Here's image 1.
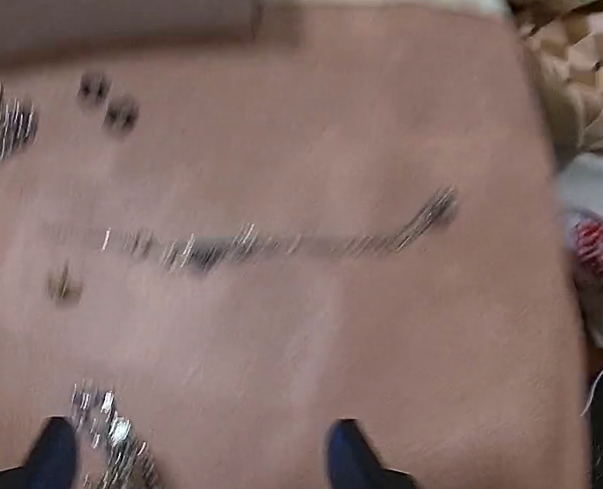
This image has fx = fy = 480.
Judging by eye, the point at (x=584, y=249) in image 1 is 20.9in from the camera.
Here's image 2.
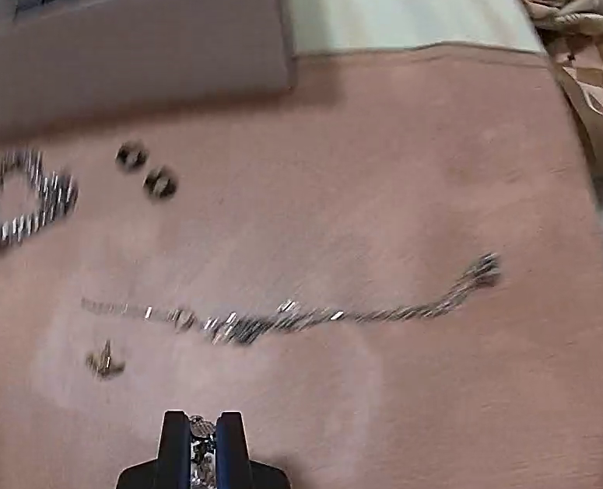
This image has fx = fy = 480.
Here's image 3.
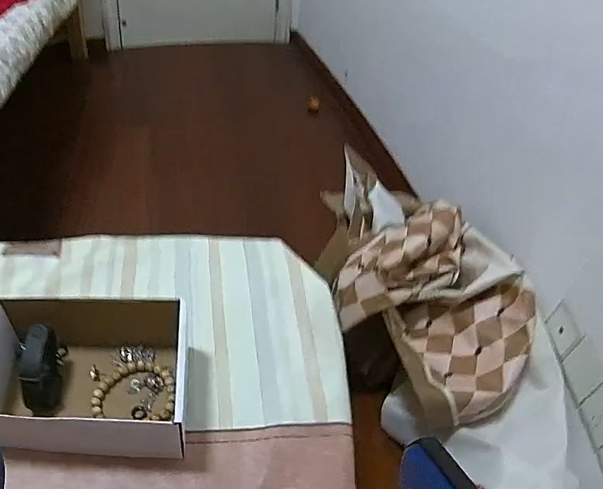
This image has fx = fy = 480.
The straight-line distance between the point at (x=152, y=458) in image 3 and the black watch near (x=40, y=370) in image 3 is 4.8in.
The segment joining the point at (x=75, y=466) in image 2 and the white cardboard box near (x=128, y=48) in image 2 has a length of 7.0in.
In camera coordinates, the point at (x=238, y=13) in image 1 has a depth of 8.0in.
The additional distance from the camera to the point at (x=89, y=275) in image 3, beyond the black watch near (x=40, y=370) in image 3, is 5.5in.
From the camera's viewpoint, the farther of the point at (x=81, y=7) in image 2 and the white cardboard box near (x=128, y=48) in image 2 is the white cardboard box near (x=128, y=48) in image 2.
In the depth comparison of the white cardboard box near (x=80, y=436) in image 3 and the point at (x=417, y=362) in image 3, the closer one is the white cardboard box near (x=80, y=436) in image 3.
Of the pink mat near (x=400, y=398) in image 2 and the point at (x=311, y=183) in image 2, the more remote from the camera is the point at (x=311, y=183) in image 2.
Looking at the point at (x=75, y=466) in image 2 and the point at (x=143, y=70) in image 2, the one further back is the point at (x=143, y=70) in image 2.
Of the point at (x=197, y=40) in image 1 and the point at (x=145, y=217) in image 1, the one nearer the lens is the point at (x=145, y=217) in image 1.
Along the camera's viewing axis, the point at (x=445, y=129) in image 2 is 8.2in out.
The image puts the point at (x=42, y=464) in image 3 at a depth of 12.9in.
